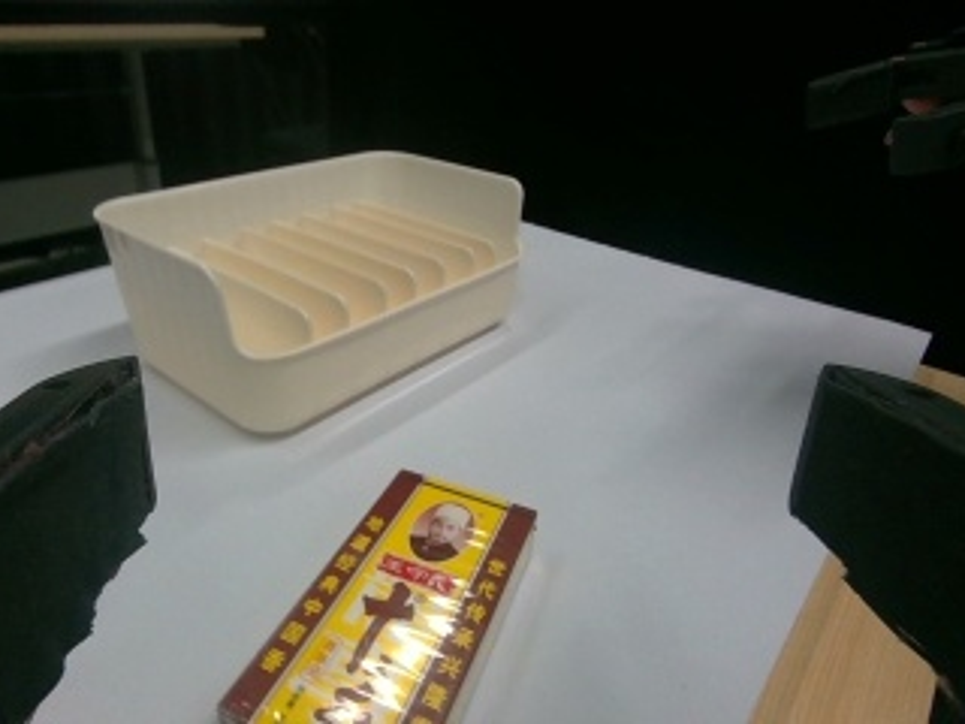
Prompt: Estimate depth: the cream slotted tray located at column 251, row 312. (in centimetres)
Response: 33.6 centimetres

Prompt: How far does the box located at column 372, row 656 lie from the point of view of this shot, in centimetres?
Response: 19.5 centimetres

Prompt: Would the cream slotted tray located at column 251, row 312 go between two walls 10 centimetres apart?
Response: no

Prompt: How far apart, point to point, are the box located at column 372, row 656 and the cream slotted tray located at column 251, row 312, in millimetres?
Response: 194 millimetres

